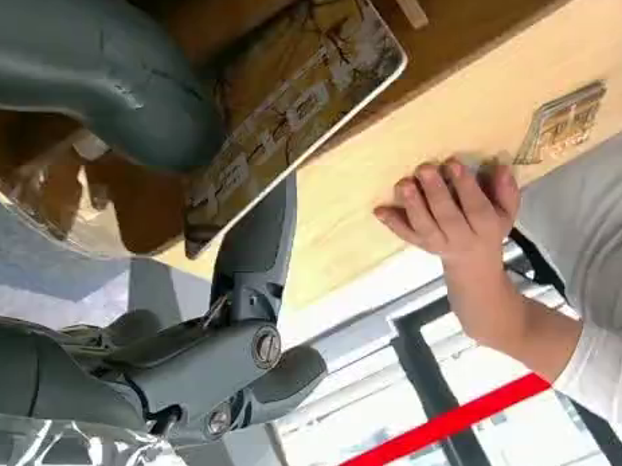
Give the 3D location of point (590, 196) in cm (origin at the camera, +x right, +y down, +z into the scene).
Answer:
(37.4, -5.1, 85.0)

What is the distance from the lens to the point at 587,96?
490 mm

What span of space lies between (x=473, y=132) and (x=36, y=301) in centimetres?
177.3

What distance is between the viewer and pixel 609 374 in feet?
2.426

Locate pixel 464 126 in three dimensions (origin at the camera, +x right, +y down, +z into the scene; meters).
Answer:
(0.115, -0.082, 0.464)

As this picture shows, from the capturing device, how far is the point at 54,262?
1717mm

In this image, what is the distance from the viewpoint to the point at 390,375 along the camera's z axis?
3.976 meters

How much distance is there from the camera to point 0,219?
1448 millimetres

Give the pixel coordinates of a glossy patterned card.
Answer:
[298, 102]

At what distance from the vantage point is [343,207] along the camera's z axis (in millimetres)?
499

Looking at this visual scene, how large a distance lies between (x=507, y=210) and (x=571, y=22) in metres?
0.195

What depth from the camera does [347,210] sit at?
0.505 m

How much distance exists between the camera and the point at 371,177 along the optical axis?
0.476 m

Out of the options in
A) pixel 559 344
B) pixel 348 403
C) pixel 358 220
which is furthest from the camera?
pixel 348 403

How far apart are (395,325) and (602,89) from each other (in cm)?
307.9

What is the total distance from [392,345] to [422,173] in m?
3.178

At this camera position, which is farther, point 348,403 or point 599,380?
point 348,403

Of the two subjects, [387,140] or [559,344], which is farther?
[559,344]
